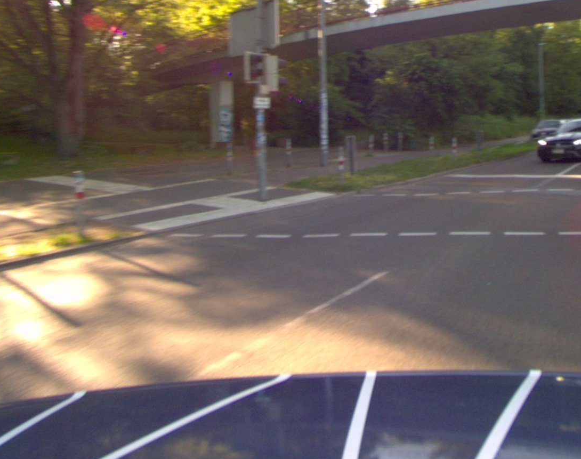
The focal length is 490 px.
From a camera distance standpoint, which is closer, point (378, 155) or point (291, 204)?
point (291, 204)

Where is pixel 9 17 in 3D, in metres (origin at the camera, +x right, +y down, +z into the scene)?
(-9.37, -7.25, 17.22)

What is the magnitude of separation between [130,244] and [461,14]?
46.5 ft

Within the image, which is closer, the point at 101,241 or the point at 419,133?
the point at 101,241

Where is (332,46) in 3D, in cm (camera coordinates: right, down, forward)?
(194, -820, 2085)

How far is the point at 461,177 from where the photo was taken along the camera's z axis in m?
13.1

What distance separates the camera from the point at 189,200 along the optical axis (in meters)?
11.4

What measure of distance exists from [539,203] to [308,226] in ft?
14.0

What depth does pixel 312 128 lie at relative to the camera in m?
29.2

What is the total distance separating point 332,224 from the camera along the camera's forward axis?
850cm

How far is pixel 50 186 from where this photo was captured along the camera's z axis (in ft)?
46.7

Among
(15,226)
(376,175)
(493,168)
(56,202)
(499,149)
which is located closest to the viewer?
(15,226)

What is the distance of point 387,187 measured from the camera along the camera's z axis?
41.0 ft

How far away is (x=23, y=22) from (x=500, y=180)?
16.1m

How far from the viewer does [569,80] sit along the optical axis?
2029 inches

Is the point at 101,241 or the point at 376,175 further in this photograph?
the point at 376,175

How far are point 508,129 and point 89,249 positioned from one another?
3317cm

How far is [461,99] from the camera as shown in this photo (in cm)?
2336

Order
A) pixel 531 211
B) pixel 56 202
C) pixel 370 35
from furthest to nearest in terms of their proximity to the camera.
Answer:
1. pixel 370 35
2. pixel 56 202
3. pixel 531 211

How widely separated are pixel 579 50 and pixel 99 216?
59212 millimetres

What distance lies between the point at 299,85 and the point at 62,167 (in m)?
17.1

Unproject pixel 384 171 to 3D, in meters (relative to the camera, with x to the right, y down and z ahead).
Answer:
(3.08, -1.80, 15.22)

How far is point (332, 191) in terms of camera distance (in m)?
11.5
